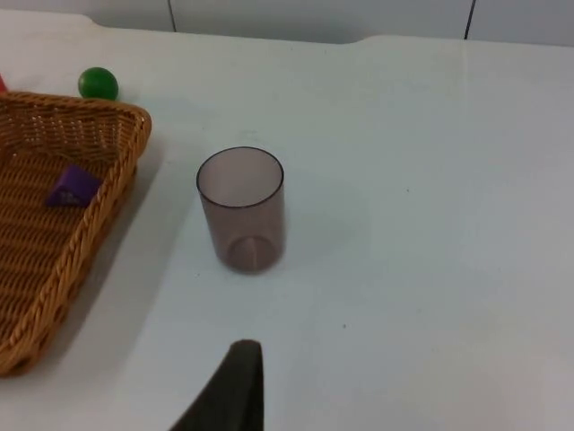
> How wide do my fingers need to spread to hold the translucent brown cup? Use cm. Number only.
6.3
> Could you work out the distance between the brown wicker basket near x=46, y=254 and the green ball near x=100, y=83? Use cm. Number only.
23.2
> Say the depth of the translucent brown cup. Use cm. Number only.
47.5
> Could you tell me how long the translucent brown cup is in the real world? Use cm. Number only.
10.6
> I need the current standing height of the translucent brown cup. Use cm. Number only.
9.9
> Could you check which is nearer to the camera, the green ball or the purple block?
purple block
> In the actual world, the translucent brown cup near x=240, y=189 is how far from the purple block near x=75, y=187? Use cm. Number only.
16.4
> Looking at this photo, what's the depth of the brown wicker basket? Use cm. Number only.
49.9
